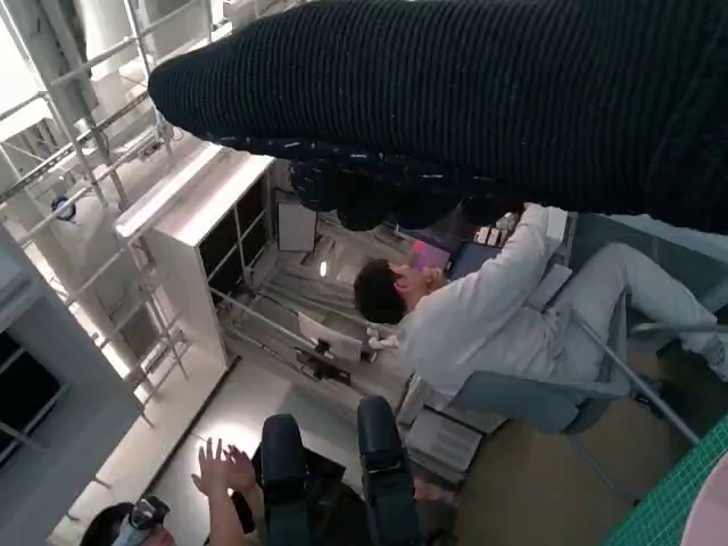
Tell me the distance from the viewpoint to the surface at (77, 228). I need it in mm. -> 2603 millimeters
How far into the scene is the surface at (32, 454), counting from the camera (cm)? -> 291.5 centimeters
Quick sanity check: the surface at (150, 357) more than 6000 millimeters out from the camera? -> nope
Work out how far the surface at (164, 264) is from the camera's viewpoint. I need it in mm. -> 3429 millimeters
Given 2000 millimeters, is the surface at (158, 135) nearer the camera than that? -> nope
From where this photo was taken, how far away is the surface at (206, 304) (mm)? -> 3680 millimeters
